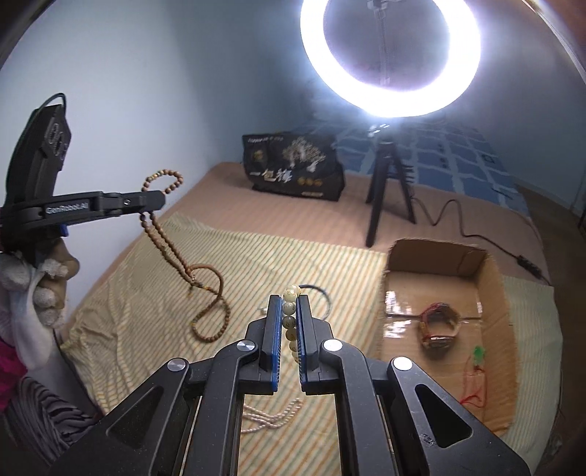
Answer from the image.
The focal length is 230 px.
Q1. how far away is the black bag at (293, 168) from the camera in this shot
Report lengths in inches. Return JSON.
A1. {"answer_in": 18.6}

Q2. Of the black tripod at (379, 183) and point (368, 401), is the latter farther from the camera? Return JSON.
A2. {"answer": false}

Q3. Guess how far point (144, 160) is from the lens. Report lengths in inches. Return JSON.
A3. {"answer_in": 18.9}

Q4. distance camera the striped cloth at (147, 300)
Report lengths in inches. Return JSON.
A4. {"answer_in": 13.8}

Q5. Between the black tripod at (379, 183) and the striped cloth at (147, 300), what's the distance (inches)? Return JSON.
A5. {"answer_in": 18.0}

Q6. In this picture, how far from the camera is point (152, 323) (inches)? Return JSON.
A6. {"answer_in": 12.4}

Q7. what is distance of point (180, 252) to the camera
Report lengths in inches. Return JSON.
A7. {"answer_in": 16.9}

